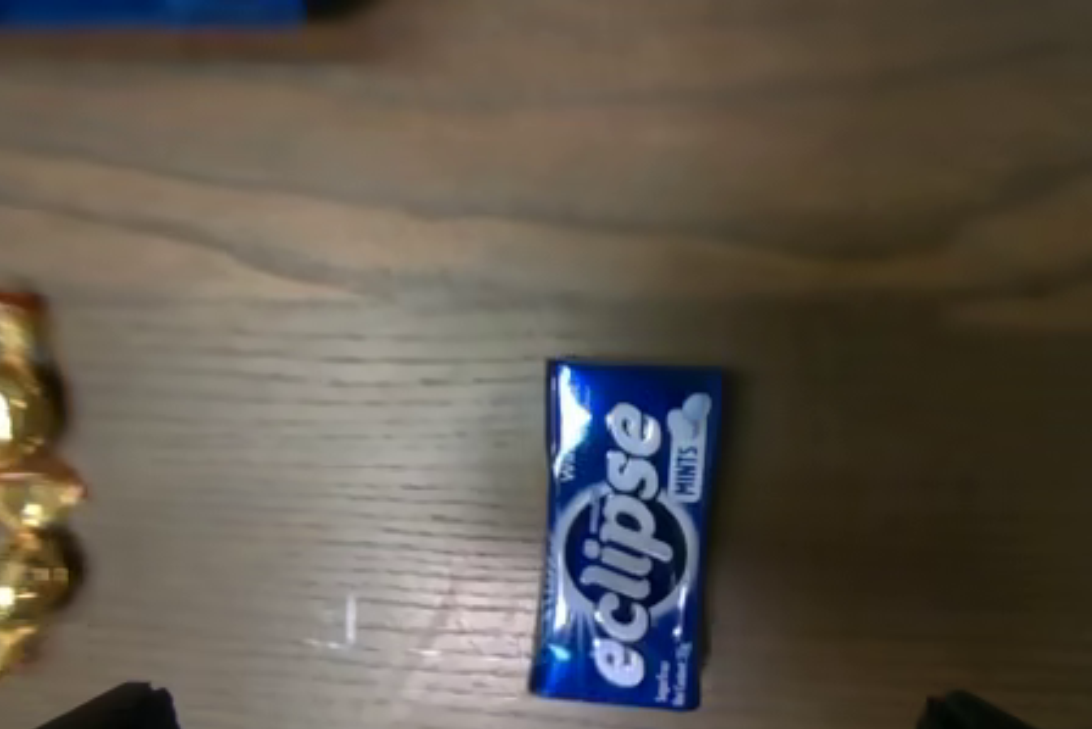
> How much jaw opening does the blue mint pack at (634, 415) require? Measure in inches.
1.3 inches wide.
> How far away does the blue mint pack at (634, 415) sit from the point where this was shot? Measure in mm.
I'd say 171 millimetres.
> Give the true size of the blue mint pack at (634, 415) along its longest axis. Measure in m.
around 0.075 metres
